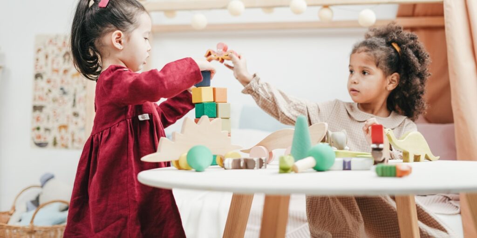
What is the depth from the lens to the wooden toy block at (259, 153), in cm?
88.4
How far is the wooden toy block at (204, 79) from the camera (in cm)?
97.8
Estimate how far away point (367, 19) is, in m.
1.72
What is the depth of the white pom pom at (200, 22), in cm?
185.9
